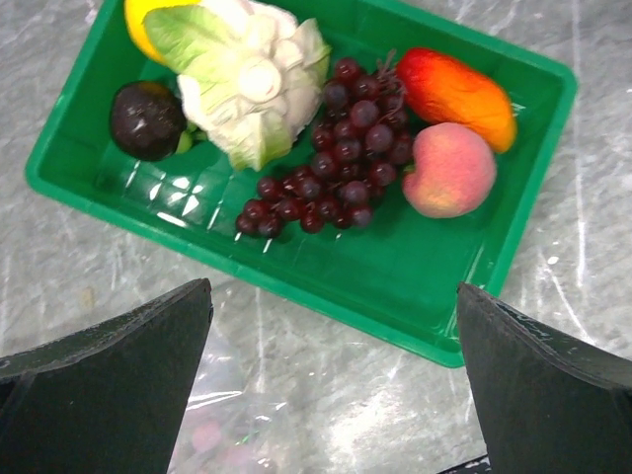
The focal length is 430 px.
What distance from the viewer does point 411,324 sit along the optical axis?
36.6cm

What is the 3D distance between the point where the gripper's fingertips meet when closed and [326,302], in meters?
0.168

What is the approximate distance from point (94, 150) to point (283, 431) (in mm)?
296

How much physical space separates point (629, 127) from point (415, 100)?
20.3 cm

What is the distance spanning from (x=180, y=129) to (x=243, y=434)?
26.3 centimetres

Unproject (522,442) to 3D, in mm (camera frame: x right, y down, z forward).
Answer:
(45, 45, 89)

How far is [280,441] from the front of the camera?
37.1 cm

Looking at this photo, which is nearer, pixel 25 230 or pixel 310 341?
pixel 310 341

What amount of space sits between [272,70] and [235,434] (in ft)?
0.987

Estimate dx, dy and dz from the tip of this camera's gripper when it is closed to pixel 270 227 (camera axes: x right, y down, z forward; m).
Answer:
(-0.043, -0.026, 0.209)

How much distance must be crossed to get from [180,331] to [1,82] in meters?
0.427

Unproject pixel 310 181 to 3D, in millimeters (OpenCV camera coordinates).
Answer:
(-3, -43, 329)

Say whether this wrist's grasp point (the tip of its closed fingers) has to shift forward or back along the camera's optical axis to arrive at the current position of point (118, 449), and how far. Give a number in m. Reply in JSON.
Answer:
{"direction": "back", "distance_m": 0.055}

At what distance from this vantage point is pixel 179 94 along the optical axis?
1.322 feet

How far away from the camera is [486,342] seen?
113 millimetres

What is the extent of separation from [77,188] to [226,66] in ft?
0.543

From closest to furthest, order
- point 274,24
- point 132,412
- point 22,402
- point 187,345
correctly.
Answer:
point 22,402 → point 132,412 → point 187,345 → point 274,24

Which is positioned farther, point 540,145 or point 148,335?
point 540,145

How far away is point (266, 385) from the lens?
37.6 centimetres

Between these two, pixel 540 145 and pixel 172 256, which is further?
pixel 172 256

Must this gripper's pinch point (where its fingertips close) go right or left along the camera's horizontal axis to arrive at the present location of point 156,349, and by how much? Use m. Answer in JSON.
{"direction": "left", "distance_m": 0.046}

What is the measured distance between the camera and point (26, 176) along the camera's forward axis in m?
0.346

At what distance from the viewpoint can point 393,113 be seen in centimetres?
32.5

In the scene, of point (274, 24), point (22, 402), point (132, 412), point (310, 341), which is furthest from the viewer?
point (310, 341)

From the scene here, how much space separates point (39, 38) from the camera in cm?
42.2

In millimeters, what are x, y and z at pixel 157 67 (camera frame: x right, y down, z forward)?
(-145, -155, 402)

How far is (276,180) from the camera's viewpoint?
0.354 meters
